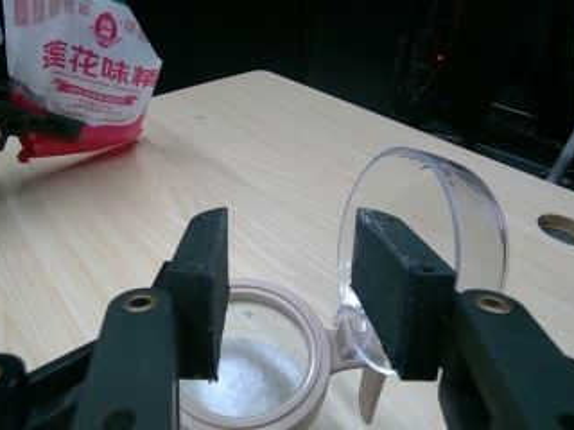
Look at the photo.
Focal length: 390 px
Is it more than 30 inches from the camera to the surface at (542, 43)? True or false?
True.
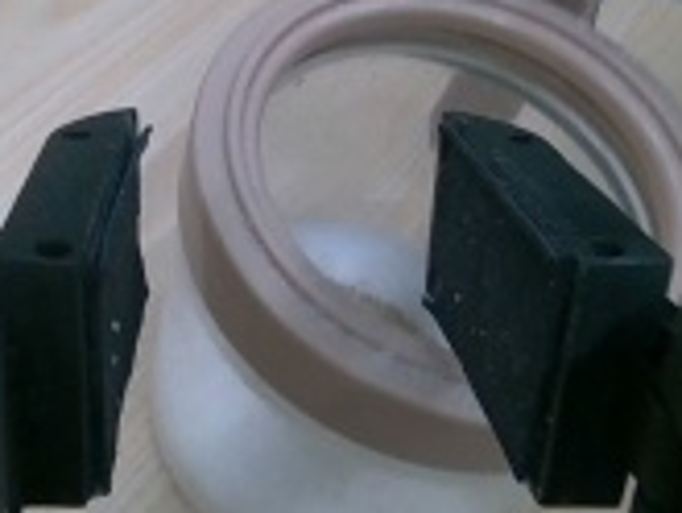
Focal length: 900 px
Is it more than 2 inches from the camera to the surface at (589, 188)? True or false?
True.
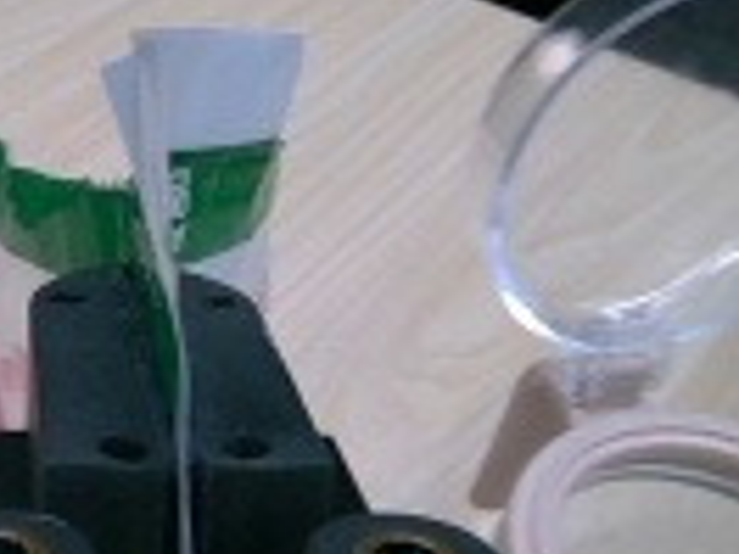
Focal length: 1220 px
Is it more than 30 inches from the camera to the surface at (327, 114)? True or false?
False.
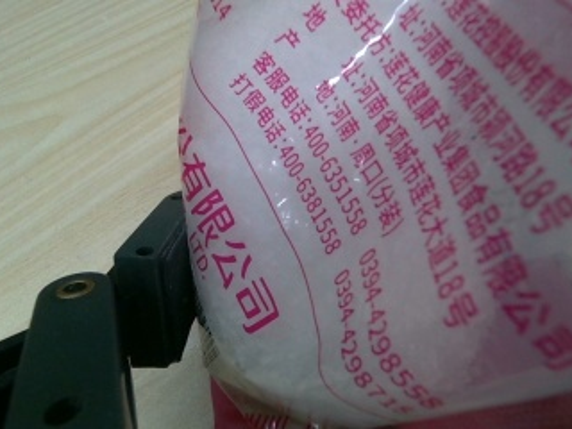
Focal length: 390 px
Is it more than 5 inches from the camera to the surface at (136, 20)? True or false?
True.
